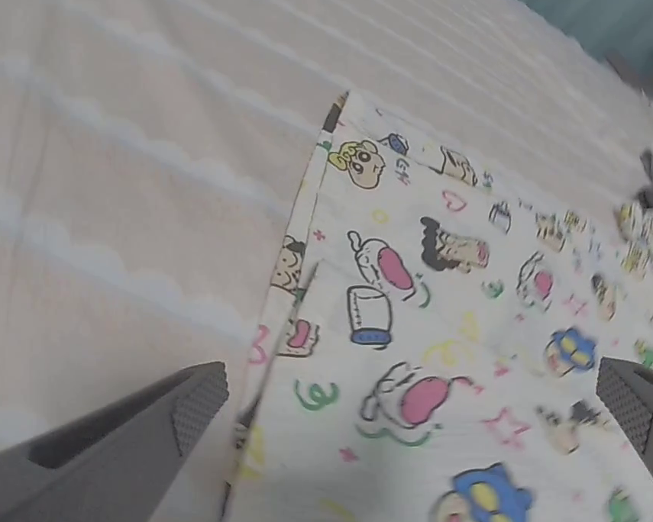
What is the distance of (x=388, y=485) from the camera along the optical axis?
0.562 ft

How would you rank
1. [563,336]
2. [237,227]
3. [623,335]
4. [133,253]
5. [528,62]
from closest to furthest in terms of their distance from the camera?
[133,253]
[237,227]
[563,336]
[623,335]
[528,62]

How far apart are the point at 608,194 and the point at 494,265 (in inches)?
12.82

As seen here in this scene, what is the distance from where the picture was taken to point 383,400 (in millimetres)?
197

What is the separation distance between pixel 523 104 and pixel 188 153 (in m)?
0.46

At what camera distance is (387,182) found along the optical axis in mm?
274

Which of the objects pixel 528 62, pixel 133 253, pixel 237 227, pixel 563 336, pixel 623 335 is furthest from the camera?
pixel 528 62

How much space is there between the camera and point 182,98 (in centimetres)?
23.9

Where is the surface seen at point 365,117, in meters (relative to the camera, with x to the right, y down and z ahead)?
(0.027, -0.107, 0.283)

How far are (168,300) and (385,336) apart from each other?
10.8 centimetres

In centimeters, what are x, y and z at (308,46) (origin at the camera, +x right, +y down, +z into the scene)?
(-2.2, -19.0, 32.4)

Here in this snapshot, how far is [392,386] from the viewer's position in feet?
0.66

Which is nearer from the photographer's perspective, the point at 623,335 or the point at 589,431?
the point at 589,431

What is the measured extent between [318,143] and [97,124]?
142mm

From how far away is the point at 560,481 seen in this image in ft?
0.64

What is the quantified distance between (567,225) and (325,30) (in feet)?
1.03

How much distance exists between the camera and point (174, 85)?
0.24m

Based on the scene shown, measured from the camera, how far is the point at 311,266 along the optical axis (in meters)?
0.22

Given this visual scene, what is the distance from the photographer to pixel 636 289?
35.3cm

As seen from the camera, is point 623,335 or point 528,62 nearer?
point 623,335

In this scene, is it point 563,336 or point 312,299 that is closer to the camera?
point 312,299

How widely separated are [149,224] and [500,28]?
755 mm

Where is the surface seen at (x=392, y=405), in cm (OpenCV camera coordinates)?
(3.1, 7.3, 19.7)
